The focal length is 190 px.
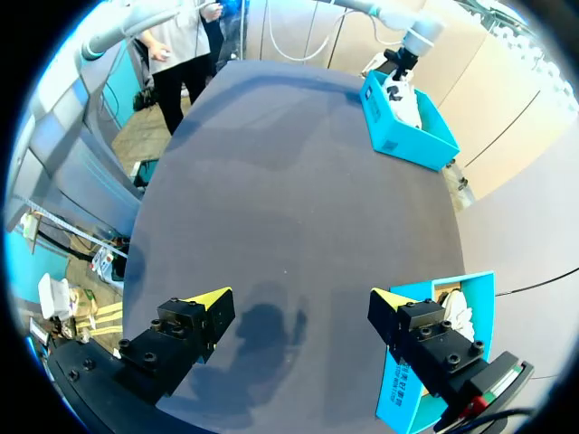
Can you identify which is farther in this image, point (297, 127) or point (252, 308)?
point (297, 127)

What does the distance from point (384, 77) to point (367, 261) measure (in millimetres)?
736

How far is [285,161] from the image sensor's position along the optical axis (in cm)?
47.4

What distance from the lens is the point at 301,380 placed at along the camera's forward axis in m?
0.296

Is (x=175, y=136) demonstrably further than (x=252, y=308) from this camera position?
Yes

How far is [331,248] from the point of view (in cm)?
41.0

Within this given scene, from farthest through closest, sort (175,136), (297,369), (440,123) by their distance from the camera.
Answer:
(440,123) → (175,136) → (297,369)

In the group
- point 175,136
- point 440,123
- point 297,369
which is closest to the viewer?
point 297,369

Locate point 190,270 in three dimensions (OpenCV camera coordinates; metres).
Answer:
(-0.236, 0.102, 0.343)

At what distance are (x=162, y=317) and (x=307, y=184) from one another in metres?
0.424

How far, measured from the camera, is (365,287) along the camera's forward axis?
0.389 metres

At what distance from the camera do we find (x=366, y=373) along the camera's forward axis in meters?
0.315

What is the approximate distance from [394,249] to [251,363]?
42.1cm

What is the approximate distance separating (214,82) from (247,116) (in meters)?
0.329

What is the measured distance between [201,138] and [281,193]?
307 mm

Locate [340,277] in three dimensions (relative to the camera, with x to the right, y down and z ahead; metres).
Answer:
(0.082, 0.117, 0.390)

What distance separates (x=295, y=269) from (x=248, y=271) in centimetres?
9.6

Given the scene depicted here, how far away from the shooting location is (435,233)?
47.4 centimetres

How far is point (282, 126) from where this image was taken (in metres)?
0.520

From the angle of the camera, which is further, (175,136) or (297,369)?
(175,136)

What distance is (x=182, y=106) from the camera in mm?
1484

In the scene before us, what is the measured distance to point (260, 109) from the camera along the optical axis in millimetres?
537

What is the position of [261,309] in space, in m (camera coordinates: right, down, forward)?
(-0.080, 0.173, 0.343)
